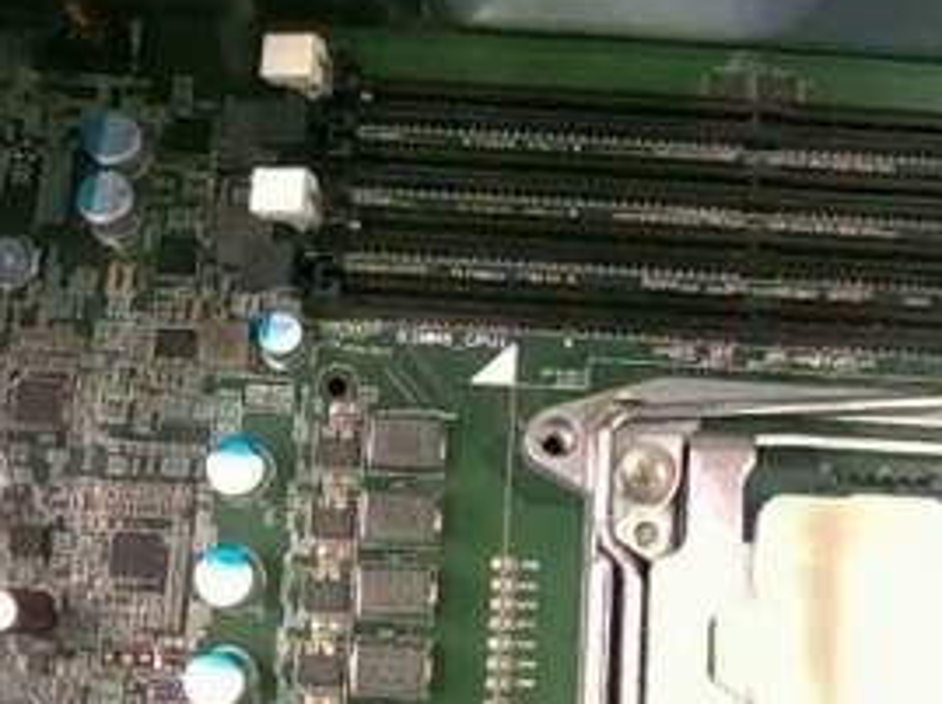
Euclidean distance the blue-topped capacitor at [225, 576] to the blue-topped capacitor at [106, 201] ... 5.6 centimeters.
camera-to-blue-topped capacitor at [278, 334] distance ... 19.5 centimeters.
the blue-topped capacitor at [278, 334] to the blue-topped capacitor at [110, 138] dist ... 3.9 centimeters.
